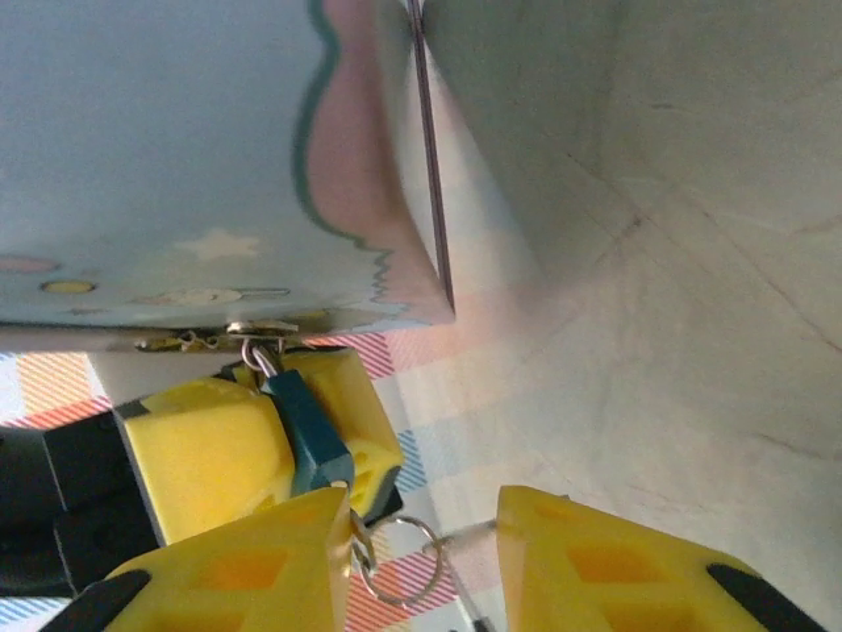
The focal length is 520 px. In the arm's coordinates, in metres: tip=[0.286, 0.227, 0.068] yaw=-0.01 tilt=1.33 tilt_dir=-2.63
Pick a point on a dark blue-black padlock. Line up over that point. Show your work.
Dark blue-black padlock: at (316, 448)
Spot straight below the gripper: (710, 422)
Offset right in the picture: about -0.017 m
Offset up in the picture: about 0.001 m
Picture right, in the arm's axes = (cos(yaw), sin(yaw)) = (cos(-0.01), sin(-0.01)) = (1.000, -0.010)
Picture up, in the arm's axes = (-sin(yaw), cos(yaw)) = (0.010, 1.000)
Move = offset right * picture right + offset up * picture up = -0.017 * (1.000, -0.010) + 0.001 * (0.010, 1.000) = (-0.017, 0.001) m
New position = tip + move = (0.286, 0.227) + (-0.017, 0.001) = (0.269, 0.228) m
Distance to move = sqrt((-0.017)^2 + 0.001^2) = 0.017 m
Lined up before moving (within 0.02 m)? 0.017 < 0.02, so yes
